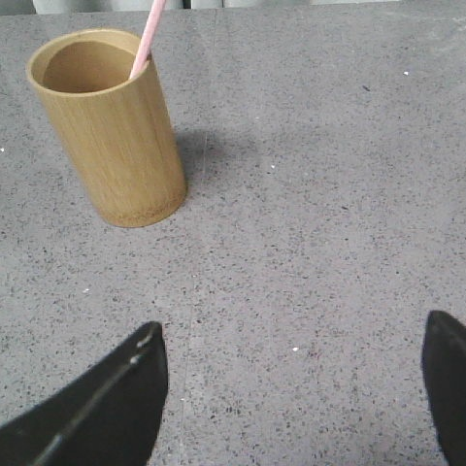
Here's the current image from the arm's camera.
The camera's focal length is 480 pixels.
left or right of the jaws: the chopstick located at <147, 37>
left
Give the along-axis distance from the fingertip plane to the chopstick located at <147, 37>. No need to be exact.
about 23 cm
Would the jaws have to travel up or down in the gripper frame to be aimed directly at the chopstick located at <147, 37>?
up
